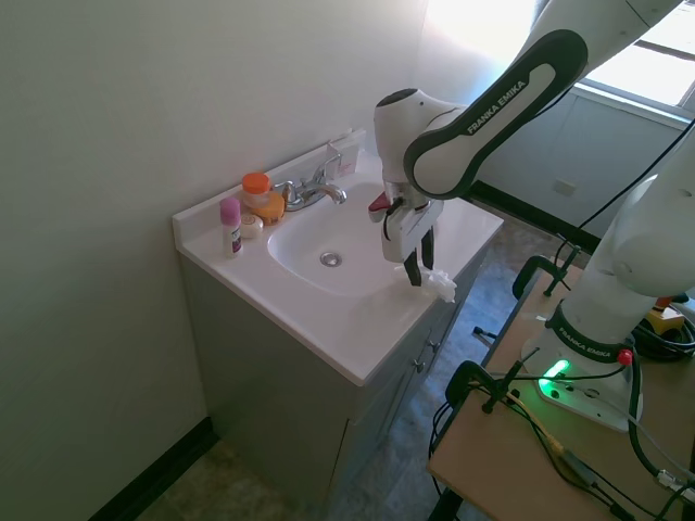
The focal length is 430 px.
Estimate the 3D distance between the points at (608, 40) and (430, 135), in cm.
21.7
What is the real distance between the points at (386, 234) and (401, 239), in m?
0.03
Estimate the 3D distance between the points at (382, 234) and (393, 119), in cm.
18.3
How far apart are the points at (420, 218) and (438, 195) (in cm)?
16.6
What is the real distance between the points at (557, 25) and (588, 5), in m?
0.03
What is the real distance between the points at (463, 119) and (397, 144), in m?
0.14
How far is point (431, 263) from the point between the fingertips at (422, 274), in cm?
3.0
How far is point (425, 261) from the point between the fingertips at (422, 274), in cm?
3.1
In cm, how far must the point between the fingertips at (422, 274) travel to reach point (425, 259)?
3.2
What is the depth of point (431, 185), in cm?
58.7
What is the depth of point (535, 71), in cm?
49.0
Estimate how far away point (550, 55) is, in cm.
47.8
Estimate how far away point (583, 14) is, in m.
0.47
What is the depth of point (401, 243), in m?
0.71
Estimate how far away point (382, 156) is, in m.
0.70
